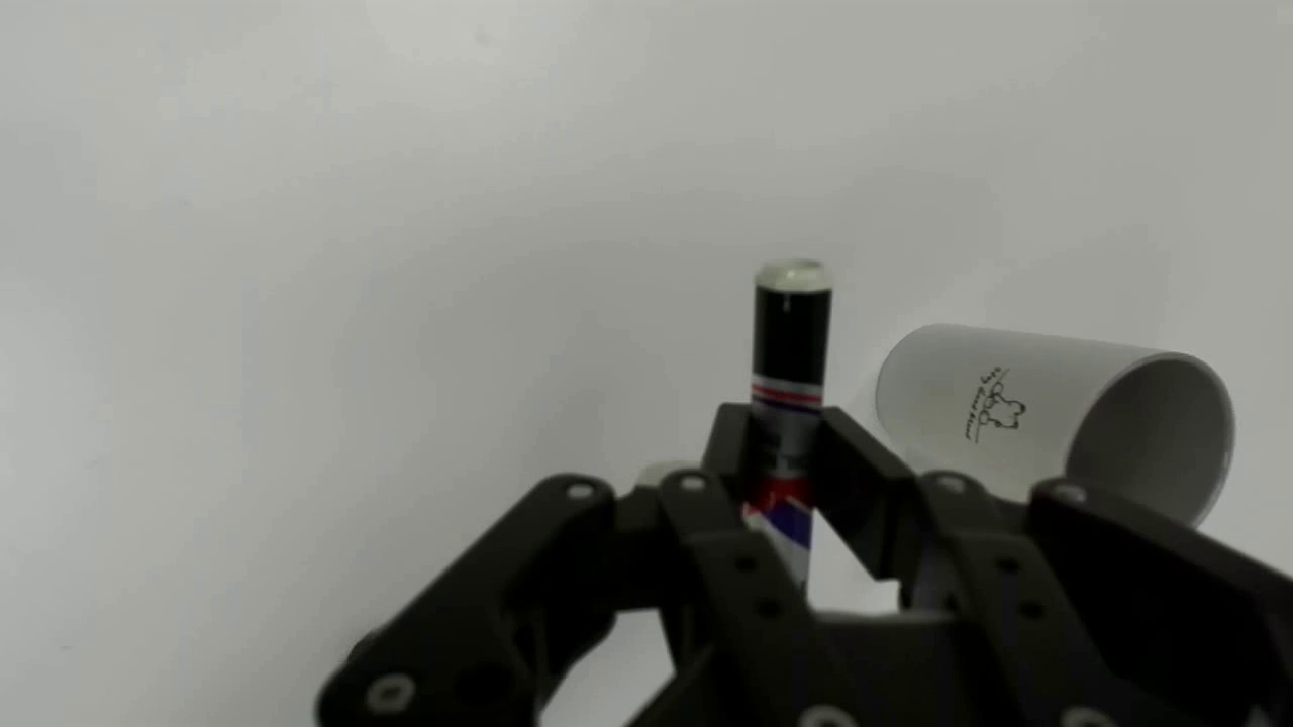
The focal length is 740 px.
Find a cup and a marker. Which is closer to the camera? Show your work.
Cup: at (1012, 407), depth ≈ 30.0 cm
Marker: at (792, 281), depth ≈ 15.5 cm
Compare the depths: 15.5 < 30.0
Closer: marker
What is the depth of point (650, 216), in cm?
33.6
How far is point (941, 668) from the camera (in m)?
0.088
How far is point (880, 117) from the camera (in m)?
0.360
